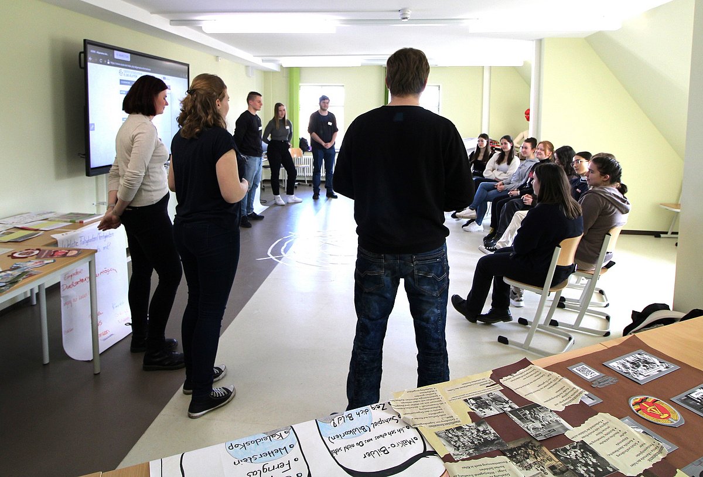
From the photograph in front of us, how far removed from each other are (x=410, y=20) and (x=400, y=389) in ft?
14.5

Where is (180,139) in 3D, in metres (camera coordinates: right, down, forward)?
(-0.69, -0.40, 2.10)

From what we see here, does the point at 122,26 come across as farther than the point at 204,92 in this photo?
Yes

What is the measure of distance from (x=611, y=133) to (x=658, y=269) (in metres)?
2.28

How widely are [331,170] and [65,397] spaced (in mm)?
6916

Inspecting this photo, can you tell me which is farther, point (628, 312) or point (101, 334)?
point (628, 312)

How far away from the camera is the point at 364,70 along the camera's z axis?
11227mm

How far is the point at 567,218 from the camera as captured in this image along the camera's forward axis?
3074 millimetres

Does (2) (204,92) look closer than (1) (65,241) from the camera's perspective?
Yes

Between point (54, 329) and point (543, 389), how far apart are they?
3190mm

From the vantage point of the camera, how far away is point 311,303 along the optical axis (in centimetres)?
390

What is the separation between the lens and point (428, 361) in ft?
6.40

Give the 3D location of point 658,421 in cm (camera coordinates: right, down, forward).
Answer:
(67, 40, 113)

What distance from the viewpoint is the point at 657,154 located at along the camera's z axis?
6.45 metres

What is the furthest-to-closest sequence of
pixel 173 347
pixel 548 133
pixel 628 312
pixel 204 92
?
pixel 548 133 > pixel 628 312 > pixel 173 347 > pixel 204 92

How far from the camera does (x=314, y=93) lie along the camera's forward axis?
37.9ft

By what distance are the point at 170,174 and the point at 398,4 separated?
11.5 ft

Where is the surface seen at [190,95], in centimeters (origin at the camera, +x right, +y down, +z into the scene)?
(-64, -57, 206)

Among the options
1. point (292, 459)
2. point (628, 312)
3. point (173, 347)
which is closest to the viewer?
point (292, 459)

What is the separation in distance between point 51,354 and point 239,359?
108 cm

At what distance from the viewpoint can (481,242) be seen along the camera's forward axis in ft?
19.8

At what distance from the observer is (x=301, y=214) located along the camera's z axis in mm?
7500

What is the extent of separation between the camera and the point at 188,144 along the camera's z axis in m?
2.07
